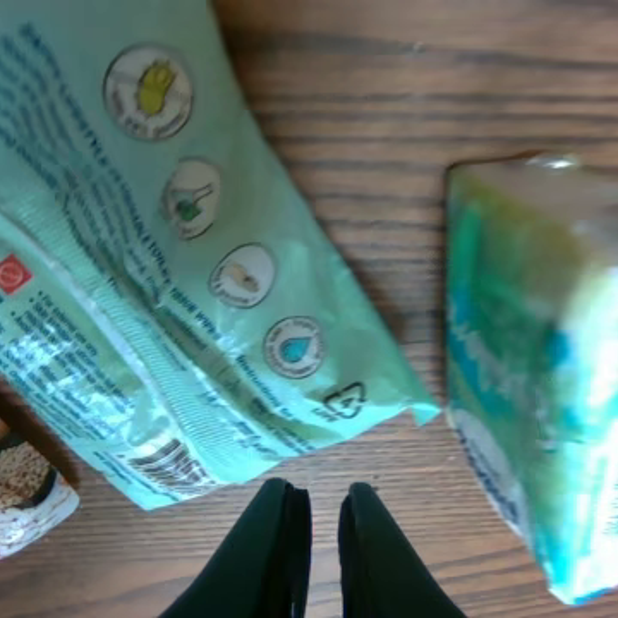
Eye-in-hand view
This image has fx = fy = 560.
[request] If the gripper moved left, as seen from its wrist camera, would that carry it toward the pale green packet at 16,146?
[reply] Yes.
[request] Which direction, right or left, in the camera's frame, would you tell someone to slide the gripper so it sits level with the pale green packet at 16,146 side to side?
[reply] Left.
